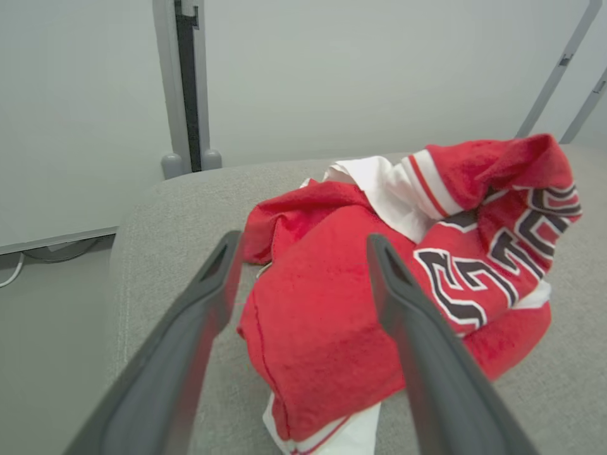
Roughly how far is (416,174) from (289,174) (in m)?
0.239

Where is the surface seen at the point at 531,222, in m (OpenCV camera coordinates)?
(0.114, -0.003, 0.150)

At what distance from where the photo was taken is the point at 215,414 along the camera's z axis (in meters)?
0.181

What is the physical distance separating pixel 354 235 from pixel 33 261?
0.787 meters

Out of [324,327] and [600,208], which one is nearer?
[324,327]

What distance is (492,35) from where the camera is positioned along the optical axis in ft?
2.333

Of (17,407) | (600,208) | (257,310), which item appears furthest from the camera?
(17,407)

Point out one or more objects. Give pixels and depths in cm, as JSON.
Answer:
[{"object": "jersey lettering", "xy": [494, 264], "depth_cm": 16.0}]

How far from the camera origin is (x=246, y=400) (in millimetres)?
185

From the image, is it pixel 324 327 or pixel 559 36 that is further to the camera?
pixel 559 36

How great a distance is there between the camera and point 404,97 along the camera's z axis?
74.1cm

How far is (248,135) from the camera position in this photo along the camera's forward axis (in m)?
0.655

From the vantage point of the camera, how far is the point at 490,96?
0.845m

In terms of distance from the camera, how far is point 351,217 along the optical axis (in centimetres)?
20.0

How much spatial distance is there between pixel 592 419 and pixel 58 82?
72.7 centimetres

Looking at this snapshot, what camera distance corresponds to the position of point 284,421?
0.423ft

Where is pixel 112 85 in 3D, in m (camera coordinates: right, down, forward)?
(-0.313, -0.233, 0.499)

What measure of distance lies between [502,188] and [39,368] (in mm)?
702
